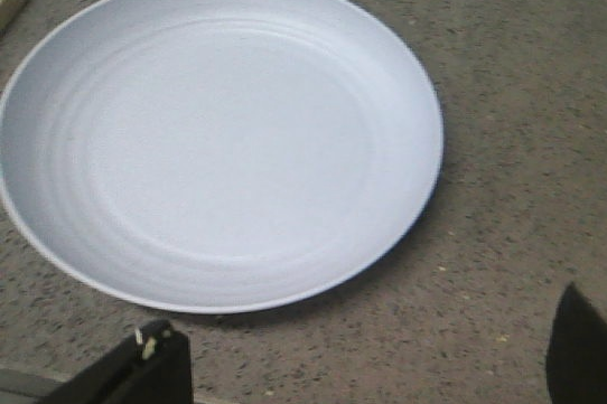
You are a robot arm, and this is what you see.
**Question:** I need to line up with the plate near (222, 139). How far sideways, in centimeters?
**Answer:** Left by 8.0 centimeters

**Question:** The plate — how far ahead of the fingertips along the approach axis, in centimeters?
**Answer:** 21.0 centimeters

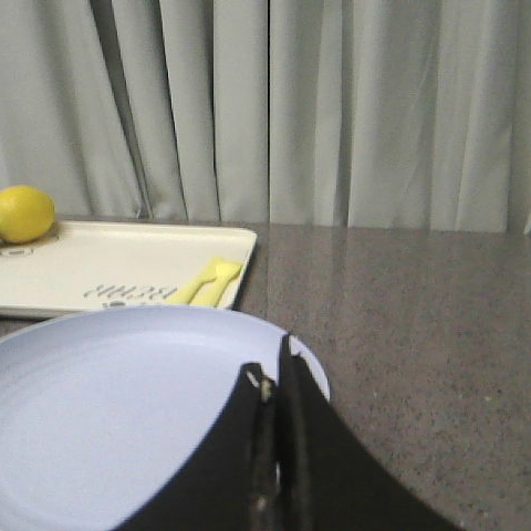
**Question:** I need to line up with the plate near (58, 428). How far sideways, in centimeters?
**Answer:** Left by 12.6 centimeters

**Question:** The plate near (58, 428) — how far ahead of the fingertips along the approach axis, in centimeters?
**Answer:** 16.7 centimeters

